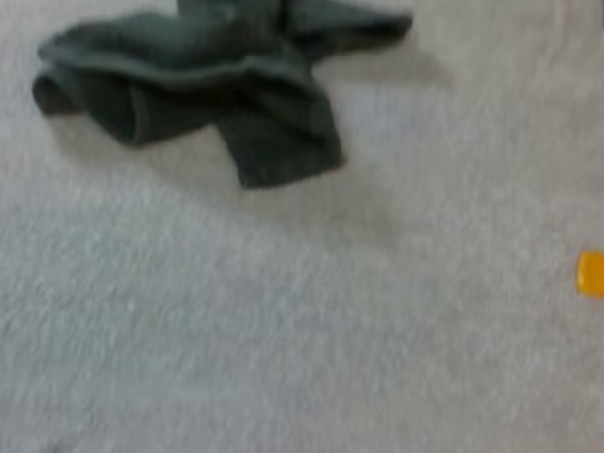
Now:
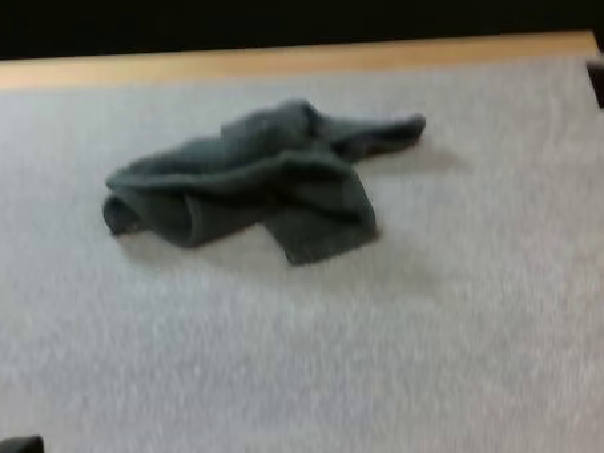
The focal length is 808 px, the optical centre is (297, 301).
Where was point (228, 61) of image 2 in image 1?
out of view
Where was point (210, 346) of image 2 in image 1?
[148, 276]
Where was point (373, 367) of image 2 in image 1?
[317, 326]
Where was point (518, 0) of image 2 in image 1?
out of view
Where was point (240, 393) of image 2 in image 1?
[175, 340]
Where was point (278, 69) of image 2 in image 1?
out of view
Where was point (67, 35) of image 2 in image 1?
out of view
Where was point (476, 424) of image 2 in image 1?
[414, 408]
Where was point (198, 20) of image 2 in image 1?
out of view
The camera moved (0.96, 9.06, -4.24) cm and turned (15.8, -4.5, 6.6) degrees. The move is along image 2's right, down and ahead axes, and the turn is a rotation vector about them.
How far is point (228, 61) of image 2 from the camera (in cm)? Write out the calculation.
In image 1: out of view, so can't triangulate
Estimated depth ≈ 75.2 cm
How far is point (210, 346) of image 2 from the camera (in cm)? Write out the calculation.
In image 1: (148, 276)
Lens distortion: small
Without the rotation = (148, 276) rotated by (-15.8, 4.5, -6.6) degrees = (220, 516)
Disparity in y = 516 - 346 = 170 px
Pixels from centre = 516 - 301 = 215 px
Depth = (focal length · move down - pixels from centre · move ahead) / disparity = (808 · 9.06 - 215 · (-4.24)) / 170 = (7320.48 - (-911.6)) / 170 = 8232.08 / 170 = 48.4 cm
